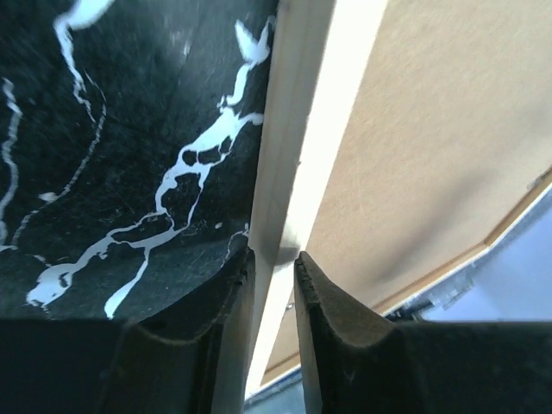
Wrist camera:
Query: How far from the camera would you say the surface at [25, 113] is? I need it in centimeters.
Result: 7.7 centimeters or so.
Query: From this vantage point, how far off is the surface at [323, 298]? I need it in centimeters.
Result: Estimated at 9.6 centimeters.
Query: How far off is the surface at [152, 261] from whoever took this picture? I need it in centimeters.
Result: I'd estimate 13.7 centimeters.
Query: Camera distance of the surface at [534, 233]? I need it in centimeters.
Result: About 69.7 centimeters from the camera.
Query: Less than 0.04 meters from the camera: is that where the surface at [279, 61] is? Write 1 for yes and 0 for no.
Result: 0
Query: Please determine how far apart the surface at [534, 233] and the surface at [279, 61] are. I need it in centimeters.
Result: About 77.9 centimeters apart.
